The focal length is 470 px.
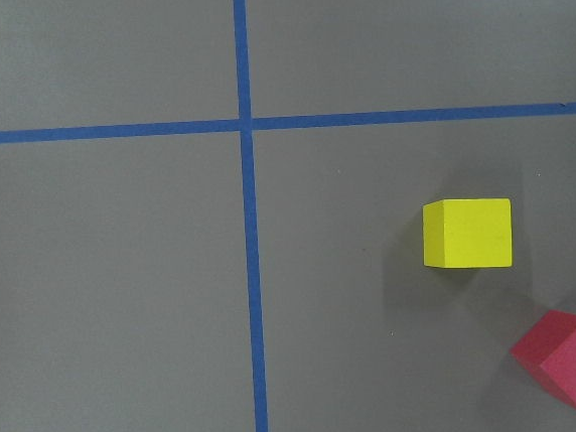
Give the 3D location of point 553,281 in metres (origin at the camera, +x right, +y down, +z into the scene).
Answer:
(0.218, 0.054, 0.381)

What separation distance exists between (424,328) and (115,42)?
0.344 metres

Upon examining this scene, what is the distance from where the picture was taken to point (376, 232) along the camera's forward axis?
0.381 m

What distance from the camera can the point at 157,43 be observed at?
0.388 meters

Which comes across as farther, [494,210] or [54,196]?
[54,196]

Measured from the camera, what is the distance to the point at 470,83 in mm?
389

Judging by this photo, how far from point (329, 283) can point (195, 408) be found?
147 mm

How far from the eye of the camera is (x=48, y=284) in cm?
37.5

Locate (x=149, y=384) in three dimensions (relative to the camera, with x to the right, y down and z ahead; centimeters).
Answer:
(-11.1, 13.5, 37.2)

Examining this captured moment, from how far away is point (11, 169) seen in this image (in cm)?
38.1

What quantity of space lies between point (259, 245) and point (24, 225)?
190 millimetres

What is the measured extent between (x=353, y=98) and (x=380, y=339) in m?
0.199

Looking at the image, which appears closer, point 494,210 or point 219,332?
point 494,210

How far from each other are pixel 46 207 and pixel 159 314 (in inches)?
4.95

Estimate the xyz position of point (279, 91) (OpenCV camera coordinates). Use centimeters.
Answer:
(-0.7, -10.3, 38.7)

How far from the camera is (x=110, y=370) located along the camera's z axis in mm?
372

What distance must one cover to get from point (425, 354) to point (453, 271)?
2.82 inches

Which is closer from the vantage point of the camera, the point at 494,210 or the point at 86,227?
the point at 494,210

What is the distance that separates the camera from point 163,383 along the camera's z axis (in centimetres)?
37.2

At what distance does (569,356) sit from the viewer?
329 millimetres

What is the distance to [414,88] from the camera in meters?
0.388
